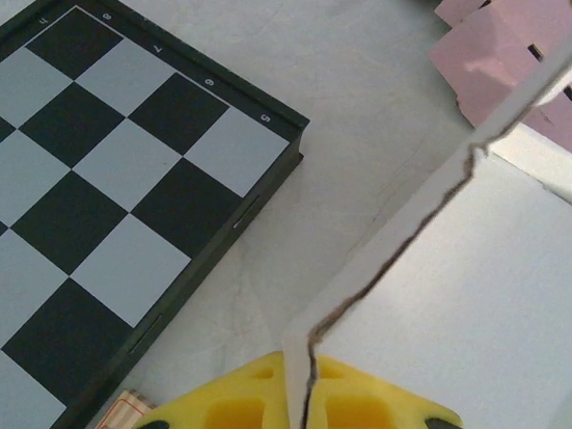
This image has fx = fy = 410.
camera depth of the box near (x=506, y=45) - 0.27 m.
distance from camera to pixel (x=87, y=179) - 0.21 m.
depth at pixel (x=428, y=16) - 0.32 m.
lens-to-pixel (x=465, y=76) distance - 0.27 m.
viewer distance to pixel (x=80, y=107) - 0.22 m.
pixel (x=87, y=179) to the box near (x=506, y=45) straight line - 0.27 m.
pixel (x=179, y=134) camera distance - 0.22 m.
